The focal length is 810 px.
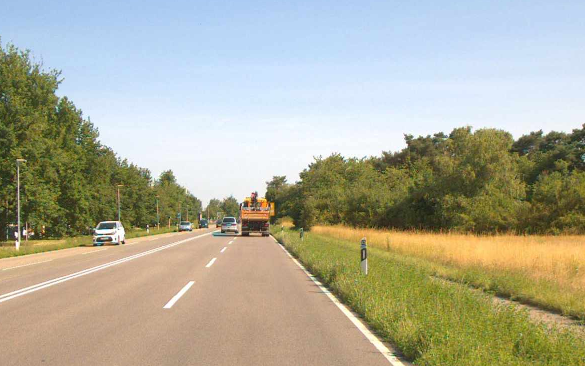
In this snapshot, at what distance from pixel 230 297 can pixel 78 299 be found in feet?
9.70

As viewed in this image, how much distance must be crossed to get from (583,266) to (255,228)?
53.2 metres

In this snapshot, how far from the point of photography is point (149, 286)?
1846 centimetres

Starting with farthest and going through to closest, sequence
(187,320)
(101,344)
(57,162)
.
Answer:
(57,162) → (187,320) → (101,344)

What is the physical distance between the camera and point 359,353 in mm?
9408

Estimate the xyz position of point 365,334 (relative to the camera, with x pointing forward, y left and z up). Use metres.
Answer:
(11.05, -0.99, -1.99)

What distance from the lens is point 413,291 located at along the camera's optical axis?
1441 cm

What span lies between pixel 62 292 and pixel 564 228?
190 ft

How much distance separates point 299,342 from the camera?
10.3 metres

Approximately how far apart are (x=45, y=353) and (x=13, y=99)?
53.8 metres

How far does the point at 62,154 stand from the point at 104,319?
54441 millimetres

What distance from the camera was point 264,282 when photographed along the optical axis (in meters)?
20.0

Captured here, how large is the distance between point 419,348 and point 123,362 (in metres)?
3.30

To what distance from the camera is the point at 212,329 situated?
37.2ft

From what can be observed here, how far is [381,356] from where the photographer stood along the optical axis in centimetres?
924

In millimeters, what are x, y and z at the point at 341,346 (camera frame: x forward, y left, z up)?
(9961, -604, -1936)

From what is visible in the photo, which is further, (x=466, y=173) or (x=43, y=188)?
(x=466, y=173)

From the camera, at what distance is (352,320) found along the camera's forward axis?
41.5 ft

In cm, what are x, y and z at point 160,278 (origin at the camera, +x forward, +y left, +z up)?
(2100, 345, -237)

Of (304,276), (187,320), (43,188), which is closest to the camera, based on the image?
(187,320)

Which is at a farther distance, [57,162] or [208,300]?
[57,162]

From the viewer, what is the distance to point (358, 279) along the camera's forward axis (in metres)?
15.8
